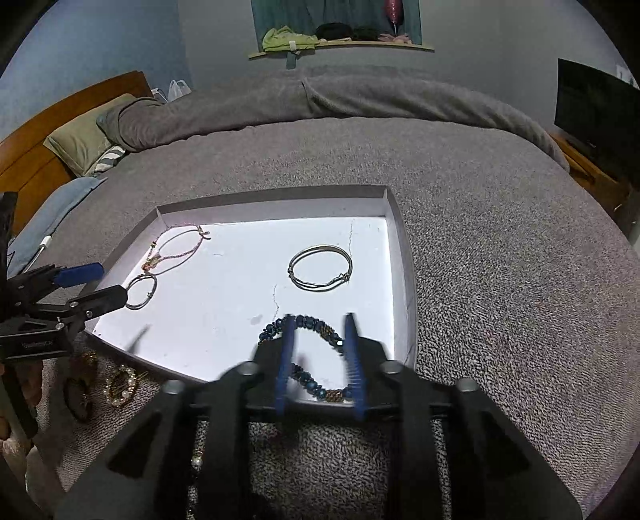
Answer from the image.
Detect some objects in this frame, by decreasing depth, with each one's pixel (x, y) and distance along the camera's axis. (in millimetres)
1. gray blanket: [142, 124], 783 mm
2. dark metal ring bracelet: [337, 281], 184 mm

